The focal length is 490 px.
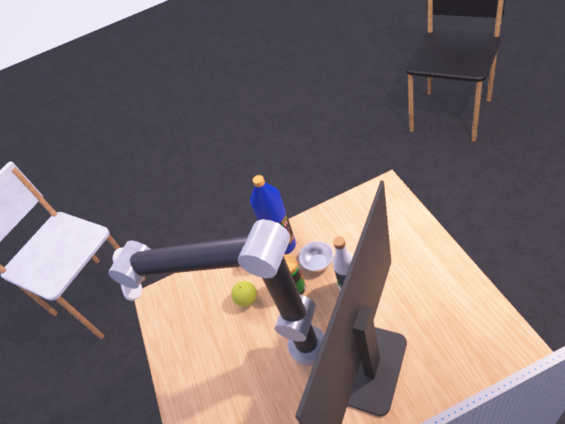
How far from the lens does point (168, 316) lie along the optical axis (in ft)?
4.89

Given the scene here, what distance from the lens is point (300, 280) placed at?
138.5 centimetres

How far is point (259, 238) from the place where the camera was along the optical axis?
0.94 metres

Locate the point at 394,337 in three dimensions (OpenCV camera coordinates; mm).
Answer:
(294, 331, 1278)

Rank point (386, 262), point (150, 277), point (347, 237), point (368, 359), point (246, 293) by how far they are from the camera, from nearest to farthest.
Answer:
point (368, 359) → point (386, 262) → point (246, 293) → point (347, 237) → point (150, 277)

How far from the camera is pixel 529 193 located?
2603mm

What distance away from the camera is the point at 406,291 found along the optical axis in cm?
136.7

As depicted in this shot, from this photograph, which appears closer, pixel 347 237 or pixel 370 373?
pixel 370 373

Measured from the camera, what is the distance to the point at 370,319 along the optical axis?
3.467 feet

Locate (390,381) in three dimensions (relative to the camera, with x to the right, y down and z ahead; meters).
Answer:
(0.269, 0.421, 1.210)

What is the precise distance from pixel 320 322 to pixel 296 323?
0.779ft

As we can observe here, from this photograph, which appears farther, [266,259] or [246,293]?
[246,293]

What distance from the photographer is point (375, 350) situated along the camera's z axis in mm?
1174

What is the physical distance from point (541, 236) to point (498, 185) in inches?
15.20

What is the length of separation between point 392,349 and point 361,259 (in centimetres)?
38.1

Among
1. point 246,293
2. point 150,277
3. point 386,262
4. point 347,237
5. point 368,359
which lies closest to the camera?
point 368,359

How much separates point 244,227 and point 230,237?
4.02 inches

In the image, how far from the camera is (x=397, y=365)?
1231 mm

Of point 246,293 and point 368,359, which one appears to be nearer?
point 368,359

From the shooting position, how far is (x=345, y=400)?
108.6 cm

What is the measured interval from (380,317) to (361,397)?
228 millimetres

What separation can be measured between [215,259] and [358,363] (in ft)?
1.43

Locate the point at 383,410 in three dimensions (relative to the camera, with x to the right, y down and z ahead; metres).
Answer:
(0.243, 0.477, 1.170)
